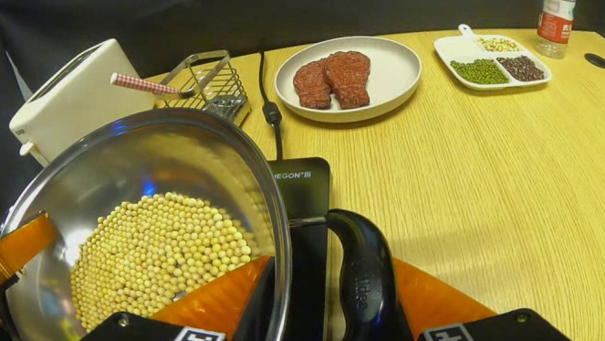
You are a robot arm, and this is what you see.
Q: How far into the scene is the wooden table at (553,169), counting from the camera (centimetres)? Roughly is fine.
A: 22
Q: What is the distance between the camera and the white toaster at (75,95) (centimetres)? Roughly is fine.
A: 29
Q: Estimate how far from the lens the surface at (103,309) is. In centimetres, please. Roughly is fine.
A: 15
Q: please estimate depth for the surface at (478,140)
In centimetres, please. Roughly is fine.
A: 28
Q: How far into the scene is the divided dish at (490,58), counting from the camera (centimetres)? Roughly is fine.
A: 35
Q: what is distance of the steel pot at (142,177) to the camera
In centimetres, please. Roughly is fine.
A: 23
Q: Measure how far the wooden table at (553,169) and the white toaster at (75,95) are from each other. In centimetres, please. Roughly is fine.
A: 58
